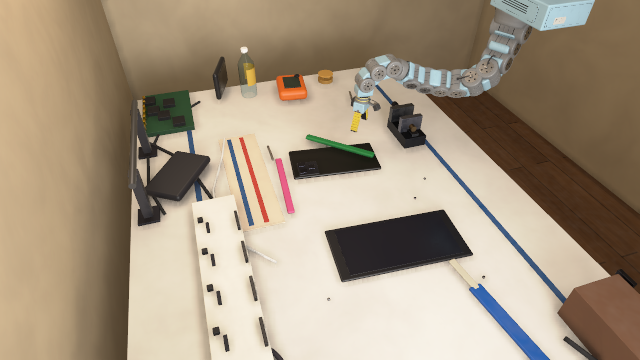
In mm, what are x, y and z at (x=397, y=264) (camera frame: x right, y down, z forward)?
(274, 299, 1475)

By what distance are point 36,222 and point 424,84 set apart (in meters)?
1.508

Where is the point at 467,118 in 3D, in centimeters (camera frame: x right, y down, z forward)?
(126.6, -52.8, 358.1)

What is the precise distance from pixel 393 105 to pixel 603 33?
1.678 metres

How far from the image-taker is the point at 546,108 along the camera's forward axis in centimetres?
328.1

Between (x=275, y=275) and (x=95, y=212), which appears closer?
(x=275, y=275)

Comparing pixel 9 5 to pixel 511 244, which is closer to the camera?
pixel 9 5

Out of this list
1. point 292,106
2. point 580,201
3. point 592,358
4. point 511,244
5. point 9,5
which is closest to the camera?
point 592,358

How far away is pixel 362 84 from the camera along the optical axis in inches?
69.21

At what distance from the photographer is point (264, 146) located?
2.025 m

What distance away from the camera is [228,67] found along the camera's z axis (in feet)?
11.061

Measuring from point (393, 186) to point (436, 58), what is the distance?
2.563 m

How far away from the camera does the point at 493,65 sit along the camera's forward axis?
5.696ft

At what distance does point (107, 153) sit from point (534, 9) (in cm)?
201.1

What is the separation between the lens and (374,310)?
1352 mm

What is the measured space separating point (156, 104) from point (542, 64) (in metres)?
2.826

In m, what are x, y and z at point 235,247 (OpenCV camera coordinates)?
(-0.305, 0.243, 1.504)

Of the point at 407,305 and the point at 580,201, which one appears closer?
the point at 407,305

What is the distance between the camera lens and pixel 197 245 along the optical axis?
4.956 feet

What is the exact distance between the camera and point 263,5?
3.150 m

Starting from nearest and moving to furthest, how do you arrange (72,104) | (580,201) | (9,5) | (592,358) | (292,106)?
1. (592,358)
2. (9,5)
3. (72,104)
4. (292,106)
5. (580,201)

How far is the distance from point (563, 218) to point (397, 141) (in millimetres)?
1412

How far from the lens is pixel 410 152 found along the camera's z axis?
1.992m
